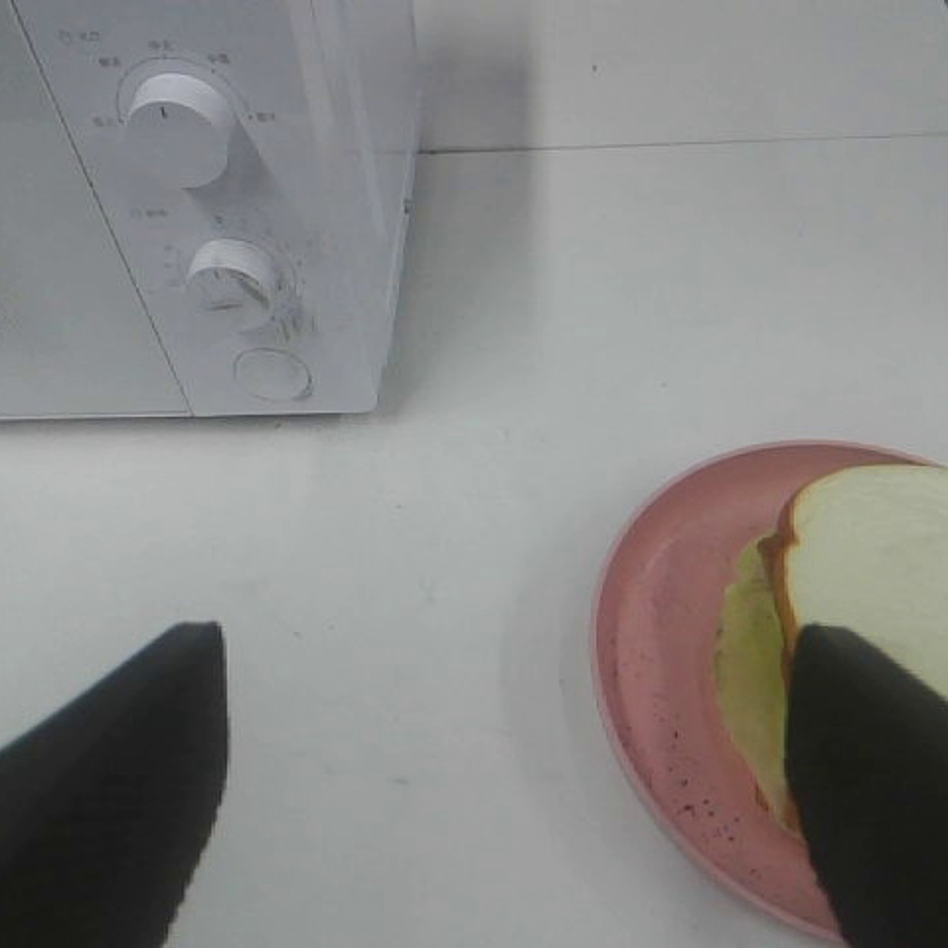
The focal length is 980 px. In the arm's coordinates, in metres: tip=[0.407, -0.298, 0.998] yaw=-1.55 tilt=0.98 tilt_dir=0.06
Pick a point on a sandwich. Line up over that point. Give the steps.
Sandwich: at (927, 615)
Spot straight below the gripper: below the image
Gap right in the image ≈ 0.146 m
Gap up in the image ≈ 0.112 m
Image right, in the arm's axes = (cos(yaw), sin(yaw)) = (cos(-1.55), sin(-1.55)) = (0.021, -1.000)
Image up, in the arm's axes = (-sin(yaw), cos(yaw)) = (1.000, 0.021)
Move = gap right × image right + gap up × image up = 0.146 × (0.021, -1.000) + 0.112 × (1.000, 0.021) = (0.115, -0.144) m
Target = tip + move = (0.407, -0.298) + (0.115, -0.144) = (0.522, -0.442) m
Length of the move = √(0.115² + (-0.144)²) = 0.184 m
Lined up already (within 0.02 m)? 0.184 ≥ 0.02, so no
